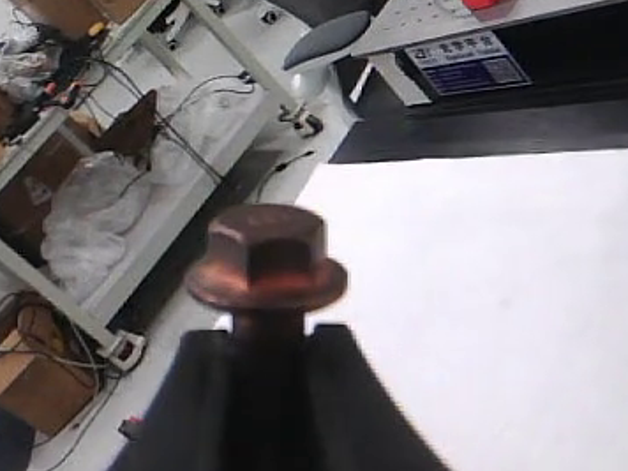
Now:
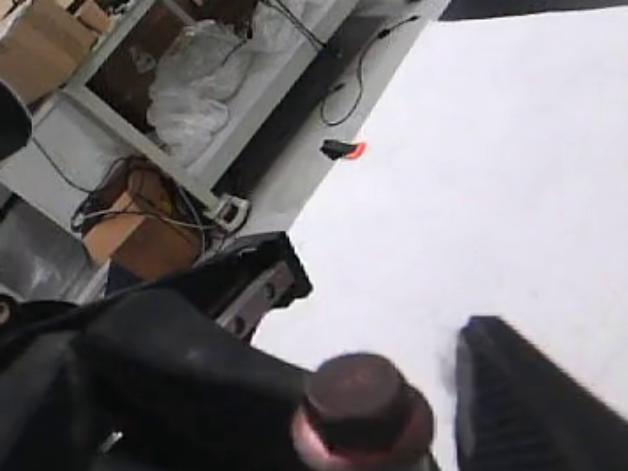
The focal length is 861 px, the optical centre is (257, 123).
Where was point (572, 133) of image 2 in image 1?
[451, 275]
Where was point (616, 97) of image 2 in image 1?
[489, 242]
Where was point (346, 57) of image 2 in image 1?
[245, 189]
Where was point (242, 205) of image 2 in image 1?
[138, 342]
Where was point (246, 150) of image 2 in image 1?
[142, 284]
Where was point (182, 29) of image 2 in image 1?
[80, 160]
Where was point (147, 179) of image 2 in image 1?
[38, 315]
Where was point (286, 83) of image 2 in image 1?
[184, 216]
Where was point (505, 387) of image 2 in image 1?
on the gripper
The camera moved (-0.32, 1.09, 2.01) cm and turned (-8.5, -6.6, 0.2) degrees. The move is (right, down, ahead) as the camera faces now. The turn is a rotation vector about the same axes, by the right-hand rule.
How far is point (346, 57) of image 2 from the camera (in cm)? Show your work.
Same point in image 1: (245, 189)
Lens distortion: small
Corrected for the turn = (245, 189) rotated by (8.5, 6.6, -0.2) degrees = (345, 61)
Parallax in y = 61 - 57 = 4 px, too small to triangulate
Depth by eye ≈ 243.3 cm
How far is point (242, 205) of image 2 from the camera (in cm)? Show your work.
Same point in image 1: (138, 342)
Lens distortion: small
Corrected for the turn = (138, 342) rotated by (8.5, 6.6, -0.2) degrees = (240, 209)
Parallax in y = 209 - 205 = 4 px, too small to triangulate
Depth by eye ≈ 230.6 cm
